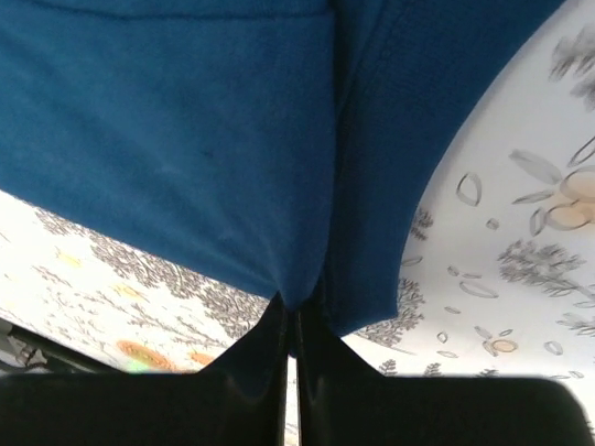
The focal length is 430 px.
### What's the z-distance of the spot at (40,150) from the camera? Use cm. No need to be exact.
13cm

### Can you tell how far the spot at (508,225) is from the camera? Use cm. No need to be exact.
10cm

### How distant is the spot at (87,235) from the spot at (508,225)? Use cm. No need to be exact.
15cm

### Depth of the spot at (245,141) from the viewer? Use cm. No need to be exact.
10cm

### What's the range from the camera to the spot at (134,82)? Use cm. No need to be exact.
10cm

